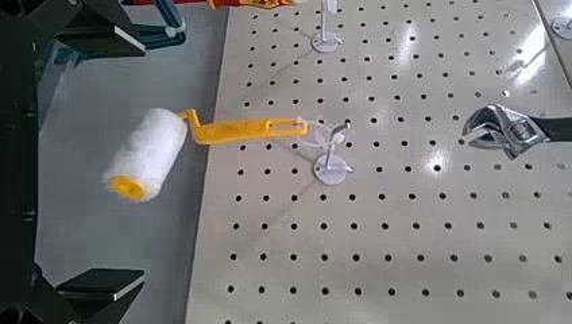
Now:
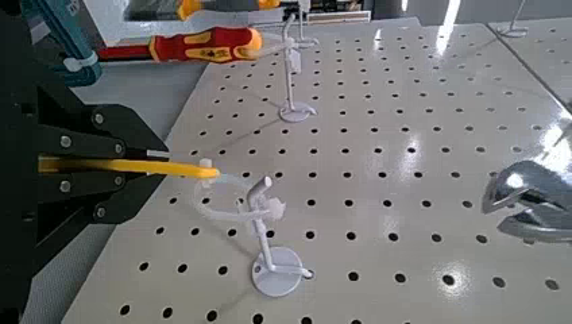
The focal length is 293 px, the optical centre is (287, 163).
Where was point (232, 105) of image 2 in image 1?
[269, 36]
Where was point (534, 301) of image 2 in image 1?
[485, 177]
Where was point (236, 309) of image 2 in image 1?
[308, 193]
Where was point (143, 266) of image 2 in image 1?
[240, 172]
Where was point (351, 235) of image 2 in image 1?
[376, 143]
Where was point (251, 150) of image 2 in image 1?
[295, 80]
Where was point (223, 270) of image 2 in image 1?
[295, 171]
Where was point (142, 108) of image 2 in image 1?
hidden
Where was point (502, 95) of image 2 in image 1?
[499, 18]
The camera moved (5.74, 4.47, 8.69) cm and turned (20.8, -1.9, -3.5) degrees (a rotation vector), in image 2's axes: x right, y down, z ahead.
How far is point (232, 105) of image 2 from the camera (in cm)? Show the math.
Match in image 1: (269, 36)
Lens distortion: small
Without the rotation = (269, 36) rotated by (-20.8, 1.9, 3.5) degrees = (284, 149)
Parallax in x = 284 - 232 = 52 px
Pixels from centre = 284 - 287 = -3 px
Depth = (focal length * move right - pixels from centre * move ahead) / parallax = (293 * 5.74 - (-3) * 8.69) / 52 = (1681.82 - (-26.07)) / 52 = 1707.89 / 52 = 32.8 cm
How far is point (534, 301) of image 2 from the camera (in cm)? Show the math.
Match in image 1: (485, 177)
Lens distortion: small
Without the rotation = (485, 177) rotated by (-20.8, 1.9, 3.5) degrees = (515, 307)
Parallax in x = 515 - 534 = -19 px
Pixels from centre = 515 - 287 = 228 px
Depth = (focal length * move right - pixels from centre * move ahead) / parallax = (293 * 5.74 - 228 * 8.69) / (-19) = (1681.82 - 1981.32) / (-19) = -299.5 / (-19) = 15.8 cm
